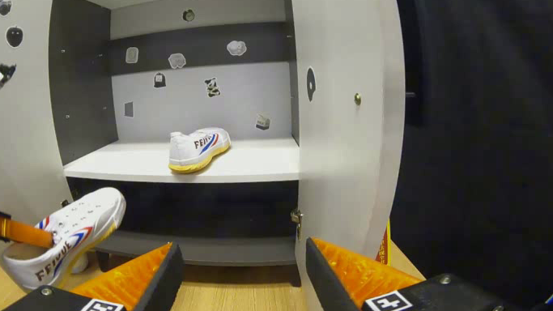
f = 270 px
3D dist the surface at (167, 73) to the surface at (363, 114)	613 mm
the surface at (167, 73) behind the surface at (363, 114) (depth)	451 mm
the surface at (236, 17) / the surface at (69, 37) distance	432 mm
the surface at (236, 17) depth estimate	577 mm
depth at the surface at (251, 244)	531 mm
